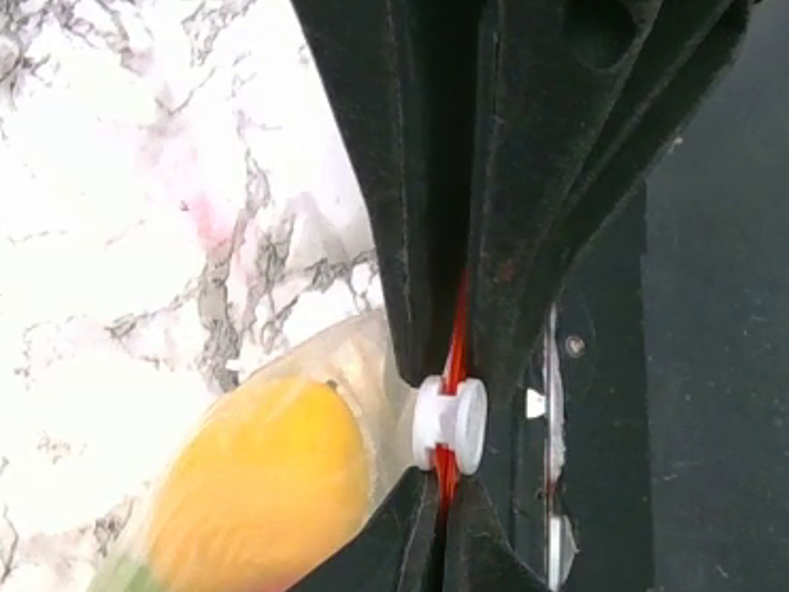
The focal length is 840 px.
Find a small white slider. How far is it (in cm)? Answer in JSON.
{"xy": [449, 420], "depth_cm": 13.4}
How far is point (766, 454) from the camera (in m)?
0.496
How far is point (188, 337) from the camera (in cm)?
38.1
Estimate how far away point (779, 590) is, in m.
0.470
